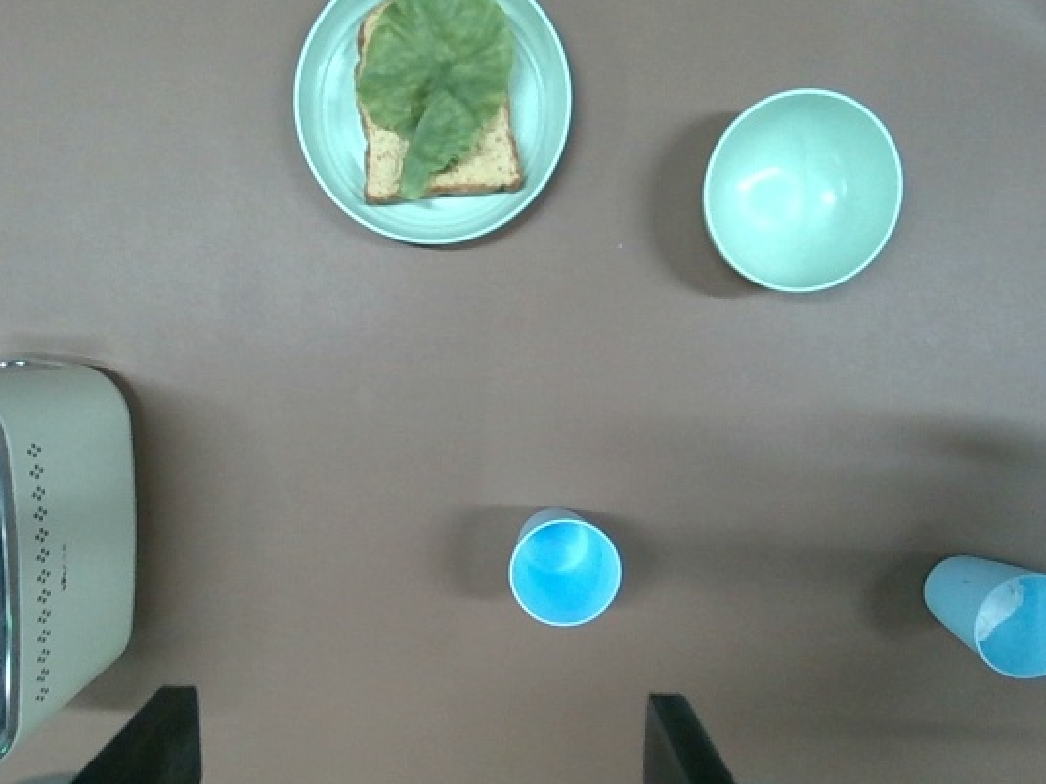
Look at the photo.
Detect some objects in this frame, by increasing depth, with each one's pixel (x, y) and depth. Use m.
bread slice: [495, 167], 0.548 m
mint green bowl: [804, 188], 0.552 m
blue plastic cup: [566, 569], 0.593 m

